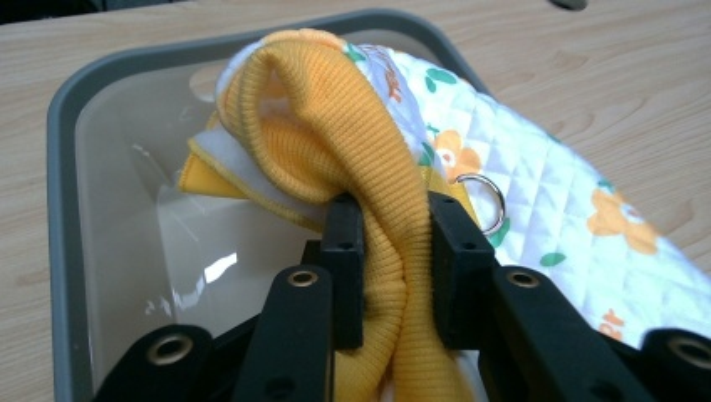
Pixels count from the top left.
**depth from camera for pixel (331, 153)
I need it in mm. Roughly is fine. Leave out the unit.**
96

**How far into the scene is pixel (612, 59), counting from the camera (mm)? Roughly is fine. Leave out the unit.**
350

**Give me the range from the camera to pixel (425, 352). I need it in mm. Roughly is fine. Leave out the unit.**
85

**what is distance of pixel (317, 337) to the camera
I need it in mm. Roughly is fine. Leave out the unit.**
56

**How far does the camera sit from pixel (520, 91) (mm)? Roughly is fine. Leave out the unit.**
316

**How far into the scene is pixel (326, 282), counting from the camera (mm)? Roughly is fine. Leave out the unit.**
70

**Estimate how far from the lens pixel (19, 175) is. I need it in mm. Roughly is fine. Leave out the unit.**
233

